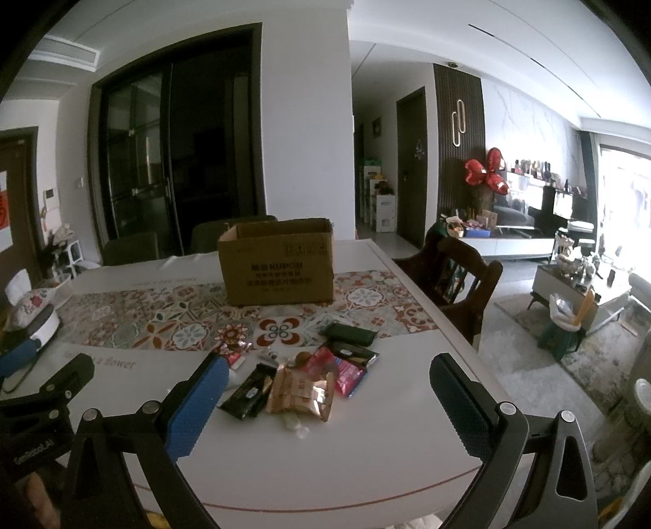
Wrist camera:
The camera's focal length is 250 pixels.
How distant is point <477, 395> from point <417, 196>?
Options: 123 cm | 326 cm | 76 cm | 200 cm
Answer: 326 cm
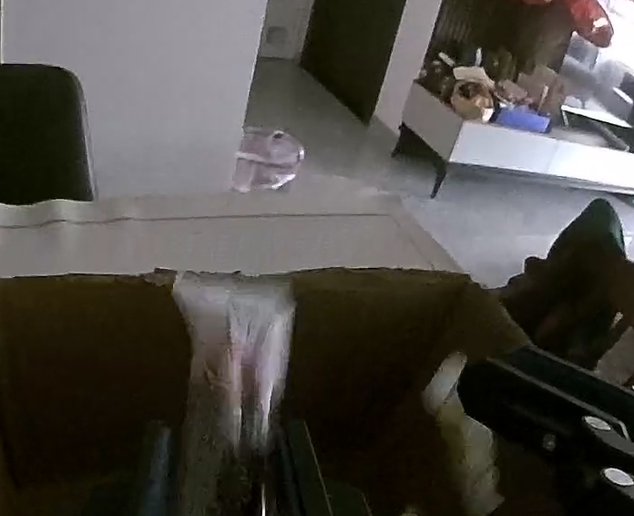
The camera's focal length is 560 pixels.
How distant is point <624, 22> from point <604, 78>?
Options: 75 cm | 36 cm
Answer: 36 cm
